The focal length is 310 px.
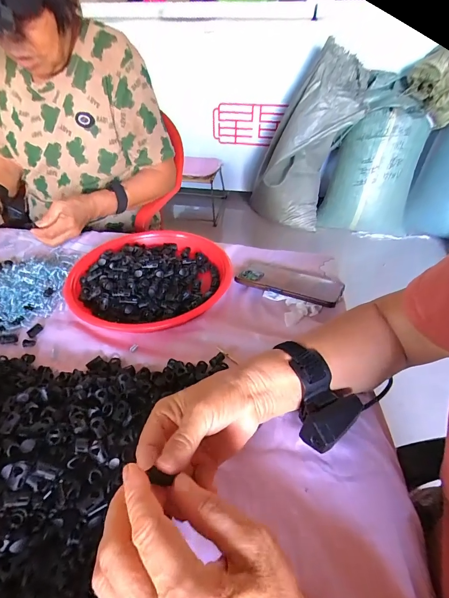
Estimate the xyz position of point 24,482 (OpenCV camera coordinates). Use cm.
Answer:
(-16.4, 15.1, 25.4)

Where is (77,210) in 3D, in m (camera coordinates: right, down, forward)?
(-0.290, -0.175, 0.610)

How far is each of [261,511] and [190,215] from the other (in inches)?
78.99

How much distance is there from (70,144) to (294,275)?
1.813 feet

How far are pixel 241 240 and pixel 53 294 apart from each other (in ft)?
5.98

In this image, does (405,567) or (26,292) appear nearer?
(405,567)

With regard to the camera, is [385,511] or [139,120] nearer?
[385,511]

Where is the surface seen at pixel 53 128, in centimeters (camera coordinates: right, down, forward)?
(-36.5, -36.3, 65.8)

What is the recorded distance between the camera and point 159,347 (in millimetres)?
408

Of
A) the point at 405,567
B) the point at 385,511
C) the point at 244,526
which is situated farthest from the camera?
the point at 385,511

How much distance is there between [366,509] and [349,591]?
0.205ft

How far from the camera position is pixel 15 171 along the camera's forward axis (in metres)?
0.77

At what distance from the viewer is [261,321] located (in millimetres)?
444

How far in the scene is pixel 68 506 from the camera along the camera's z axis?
257mm

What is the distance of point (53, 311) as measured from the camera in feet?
1.52

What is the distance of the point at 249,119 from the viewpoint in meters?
1.73

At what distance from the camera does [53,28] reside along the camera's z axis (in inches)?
20.45

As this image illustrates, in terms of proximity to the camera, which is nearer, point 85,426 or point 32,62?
point 85,426

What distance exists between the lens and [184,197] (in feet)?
6.58

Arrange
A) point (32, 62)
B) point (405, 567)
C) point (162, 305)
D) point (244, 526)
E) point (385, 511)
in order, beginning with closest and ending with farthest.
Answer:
1. point (244, 526)
2. point (405, 567)
3. point (385, 511)
4. point (162, 305)
5. point (32, 62)

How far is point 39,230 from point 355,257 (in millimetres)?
1702

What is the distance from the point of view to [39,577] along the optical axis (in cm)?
22.8

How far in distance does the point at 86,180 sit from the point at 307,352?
25.55 inches
